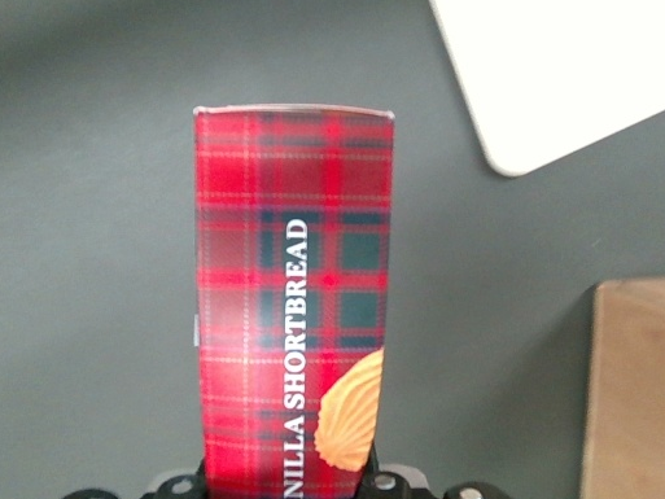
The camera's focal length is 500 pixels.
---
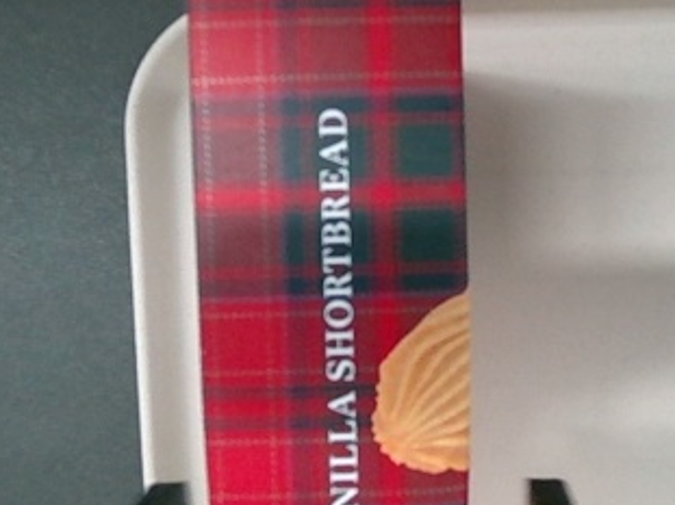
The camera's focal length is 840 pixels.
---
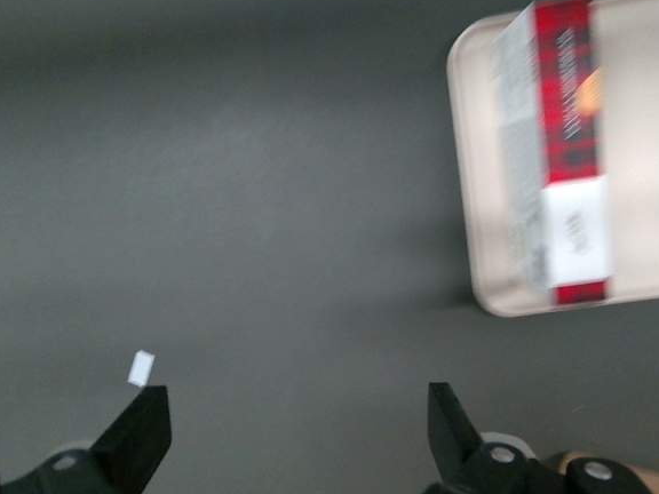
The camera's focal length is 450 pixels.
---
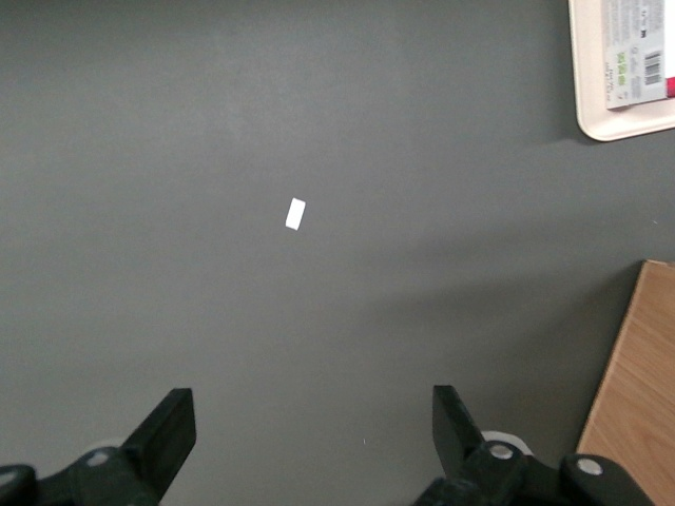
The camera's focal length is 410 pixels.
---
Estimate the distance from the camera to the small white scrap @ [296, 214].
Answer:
53.3 cm, roughly.
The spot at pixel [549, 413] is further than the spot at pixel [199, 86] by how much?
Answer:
7.6 cm.
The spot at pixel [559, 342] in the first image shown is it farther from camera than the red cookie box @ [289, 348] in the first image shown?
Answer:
yes
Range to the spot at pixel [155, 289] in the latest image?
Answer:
That's 57.4 cm.
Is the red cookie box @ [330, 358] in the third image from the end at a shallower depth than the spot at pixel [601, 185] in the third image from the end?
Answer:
yes
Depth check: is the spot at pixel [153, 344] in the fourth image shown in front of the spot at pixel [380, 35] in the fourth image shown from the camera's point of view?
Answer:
no
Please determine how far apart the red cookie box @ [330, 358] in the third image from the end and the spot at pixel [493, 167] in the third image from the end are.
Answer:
Looks like 11.6 cm.
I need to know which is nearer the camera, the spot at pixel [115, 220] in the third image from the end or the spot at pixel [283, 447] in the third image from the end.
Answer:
The spot at pixel [283, 447] in the third image from the end is closer to the camera.
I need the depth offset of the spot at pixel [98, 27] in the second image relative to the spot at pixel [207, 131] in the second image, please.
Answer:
By about 10.8 cm.
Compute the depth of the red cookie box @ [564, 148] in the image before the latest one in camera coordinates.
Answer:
It's roughly 31.0 cm from the lens.
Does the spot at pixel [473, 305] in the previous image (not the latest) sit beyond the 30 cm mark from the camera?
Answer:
yes
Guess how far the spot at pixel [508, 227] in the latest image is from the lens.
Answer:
Estimated at 51.7 cm.
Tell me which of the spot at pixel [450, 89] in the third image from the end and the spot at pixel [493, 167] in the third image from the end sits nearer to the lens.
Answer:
The spot at pixel [450, 89] in the third image from the end is closer.
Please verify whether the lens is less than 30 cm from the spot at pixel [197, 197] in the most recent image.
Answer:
no
